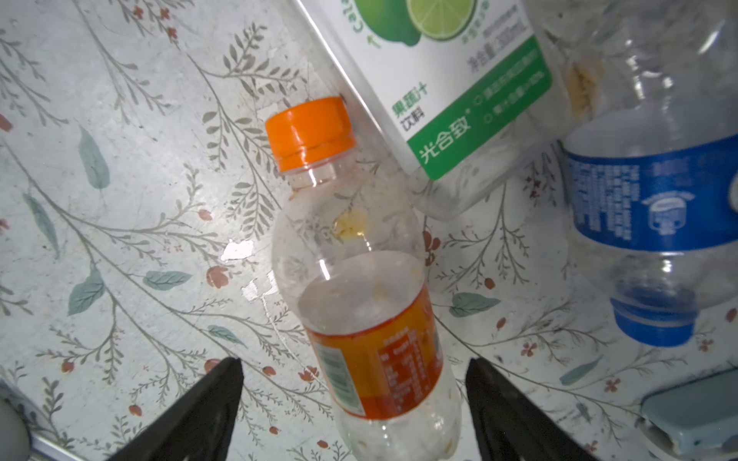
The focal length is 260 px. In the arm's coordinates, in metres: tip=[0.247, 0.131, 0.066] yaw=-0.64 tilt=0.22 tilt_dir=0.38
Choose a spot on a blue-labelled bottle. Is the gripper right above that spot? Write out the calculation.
Blue-labelled bottle: at (655, 208)
Spot straight below the gripper: (353, 372)
Gap right in the picture ≈ 0.119 m
Gap up in the picture ≈ 0.053 m
Picture right, in the arm's axes = (cos(yaw), sin(yaw)) = (cos(-0.64), sin(-0.64)) = (0.802, -0.597)
Picture up, in the arm's axes = (-sin(yaw), cos(yaw)) = (0.597, 0.802)
Move = gap right × picture right + gap up × picture up = 0.119 × (0.802, -0.597) + 0.053 × (0.597, 0.802) = (0.127, -0.029) m
Target = tip + move = (0.247, 0.131) + (0.127, -0.029) = (0.374, 0.102) m
Distance to move = √(0.127² + (-0.029)²) = 0.130 m
Lined up (within 0.02 m)? 0.130 ≥ 0.02, so no
